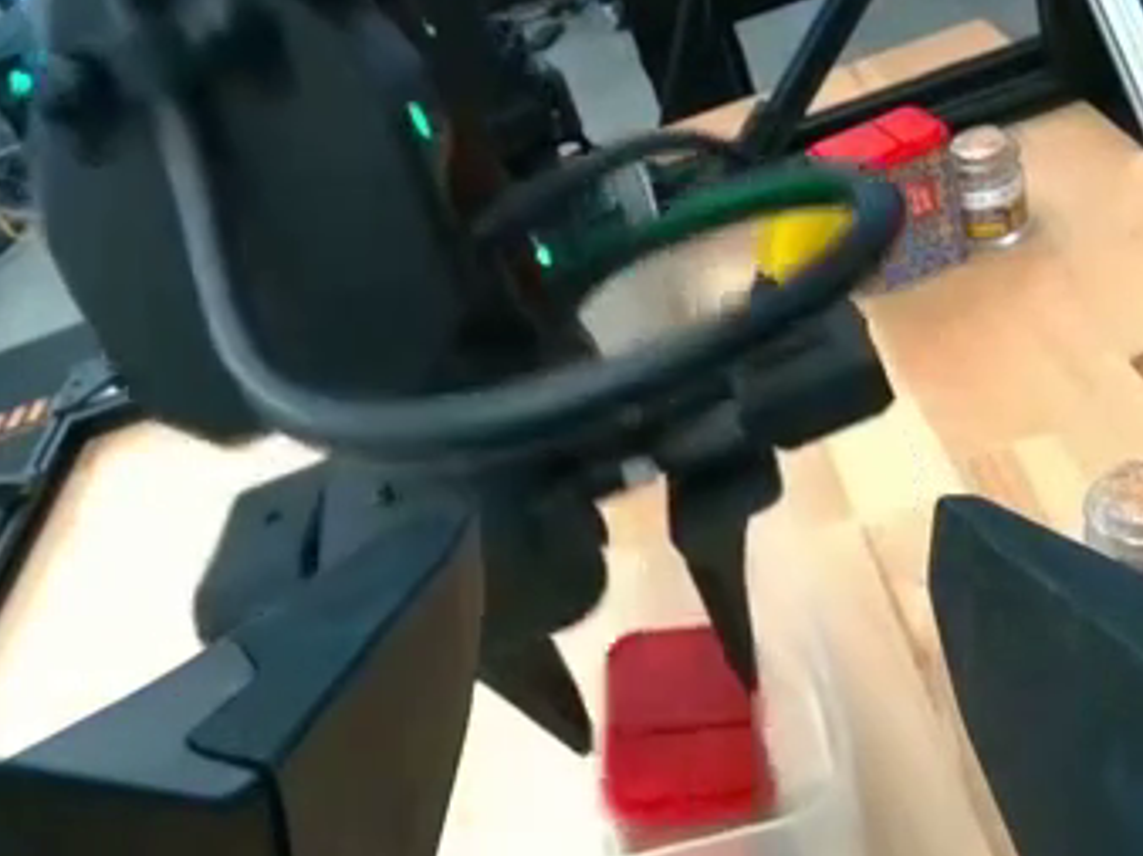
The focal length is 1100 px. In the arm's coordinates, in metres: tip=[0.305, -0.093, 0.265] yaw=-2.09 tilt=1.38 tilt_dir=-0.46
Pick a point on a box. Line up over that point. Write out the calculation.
Box: at (684, 732)
Where the gripper would land: below the picture
Gap right in the picture: about -0.041 m
Gap up in the picture: about 0.133 m
Picture right, in the arm's axes = (cos(yaw), sin(yaw)) = (cos(-2.09), sin(-2.09)) = (-0.496, -0.868)
Picture up, in the arm's axes = (-sin(yaw), cos(yaw)) = (0.868, -0.496)
Move = gap right * picture right + gap up * picture up = -0.041 * (-0.496, -0.868) + 0.133 * (0.868, -0.496) = (0.136, -0.030) m
New position = tip + move = (0.305, -0.093) + (0.136, -0.030) = (0.441, -0.123) m
Distance to move = sqrt(0.136^2 + (-0.030)^2) = 0.139 m
Lined up before the move (within 0.02 m)? 0.139 >= 0.02, so no
